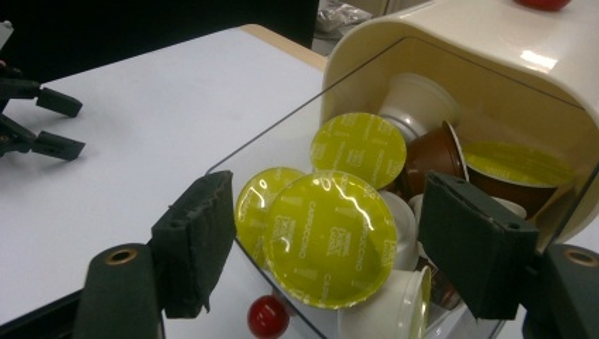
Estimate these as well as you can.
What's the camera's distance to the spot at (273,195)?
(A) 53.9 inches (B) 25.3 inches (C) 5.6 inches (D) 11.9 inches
(C)
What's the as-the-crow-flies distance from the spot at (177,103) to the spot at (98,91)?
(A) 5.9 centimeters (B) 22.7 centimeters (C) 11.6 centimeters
(C)
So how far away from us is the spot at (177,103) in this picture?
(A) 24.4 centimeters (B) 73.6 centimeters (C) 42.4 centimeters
(C)
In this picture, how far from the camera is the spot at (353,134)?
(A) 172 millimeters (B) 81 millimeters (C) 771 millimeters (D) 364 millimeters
(A)
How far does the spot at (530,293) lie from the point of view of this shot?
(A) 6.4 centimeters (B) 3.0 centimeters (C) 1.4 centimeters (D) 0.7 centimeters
(A)
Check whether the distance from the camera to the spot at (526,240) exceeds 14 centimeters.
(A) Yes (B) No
(B)
